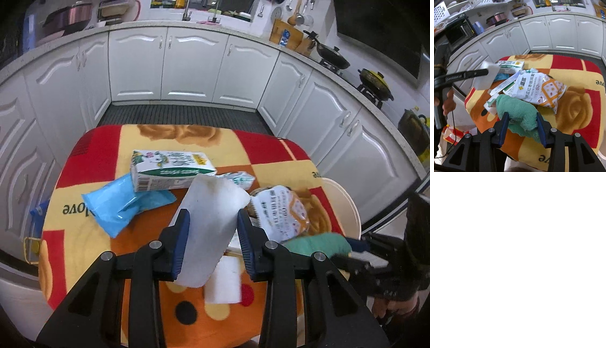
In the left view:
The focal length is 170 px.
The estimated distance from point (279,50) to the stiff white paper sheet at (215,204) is 151.9 centimetres.
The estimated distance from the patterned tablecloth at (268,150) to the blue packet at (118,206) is 33.0 centimetres.
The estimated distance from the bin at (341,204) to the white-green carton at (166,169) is 61.1 centimetres.
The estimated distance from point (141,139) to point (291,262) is 32.2 centimetres.
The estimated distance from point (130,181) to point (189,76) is 124.8 centimetres.
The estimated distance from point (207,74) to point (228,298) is 141.0 centimetres.
